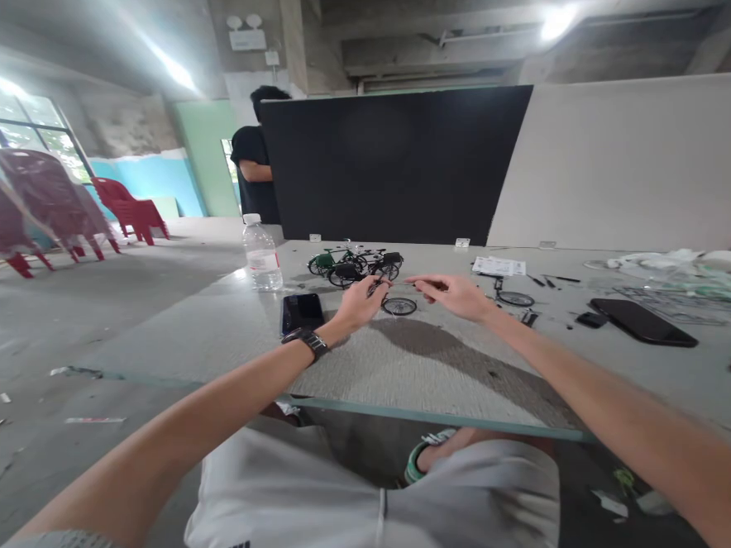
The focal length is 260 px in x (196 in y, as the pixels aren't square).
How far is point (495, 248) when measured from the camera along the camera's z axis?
960 millimetres

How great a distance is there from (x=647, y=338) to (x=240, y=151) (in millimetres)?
1567

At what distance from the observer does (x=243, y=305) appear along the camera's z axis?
530mm

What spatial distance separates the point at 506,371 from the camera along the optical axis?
356 millimetres

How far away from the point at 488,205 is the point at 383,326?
2.405 ft

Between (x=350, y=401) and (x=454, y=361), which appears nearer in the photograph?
(x=350, y=401)

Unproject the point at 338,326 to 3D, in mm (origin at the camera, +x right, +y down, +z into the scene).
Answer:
(-38, 100, 362)

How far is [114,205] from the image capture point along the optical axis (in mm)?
3309

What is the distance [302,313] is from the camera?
781mm

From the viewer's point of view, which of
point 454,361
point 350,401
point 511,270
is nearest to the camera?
point 350,401

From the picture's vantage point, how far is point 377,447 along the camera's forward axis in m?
0.872

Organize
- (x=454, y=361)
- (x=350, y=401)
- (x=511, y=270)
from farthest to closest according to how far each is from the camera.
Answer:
(x=511, y=270), (x=454, y=361), (x=350, y=401)

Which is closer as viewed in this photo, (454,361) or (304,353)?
(304,353)

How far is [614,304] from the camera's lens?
537mm

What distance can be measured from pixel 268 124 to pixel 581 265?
1154mm

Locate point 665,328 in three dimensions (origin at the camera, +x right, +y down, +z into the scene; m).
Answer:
(0.506, 0.124, 0.455)

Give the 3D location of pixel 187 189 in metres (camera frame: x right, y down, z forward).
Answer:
(-3.853, -2.420, 5.407)

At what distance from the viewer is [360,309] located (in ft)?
1.268

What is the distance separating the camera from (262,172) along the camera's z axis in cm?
118.0

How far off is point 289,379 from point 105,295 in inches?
99.25

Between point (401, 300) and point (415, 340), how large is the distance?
13.5 centimetres

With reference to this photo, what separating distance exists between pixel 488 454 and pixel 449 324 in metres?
0.298
